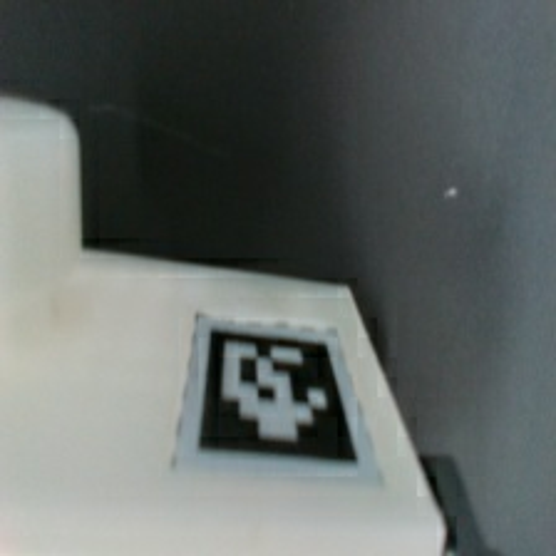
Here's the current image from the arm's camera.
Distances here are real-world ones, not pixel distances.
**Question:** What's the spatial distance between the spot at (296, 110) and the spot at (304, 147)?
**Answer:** 0.4 cm.

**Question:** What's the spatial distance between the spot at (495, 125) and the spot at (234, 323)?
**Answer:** 5.9 cm.

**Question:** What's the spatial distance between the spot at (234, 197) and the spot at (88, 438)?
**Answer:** 4.1 cm.

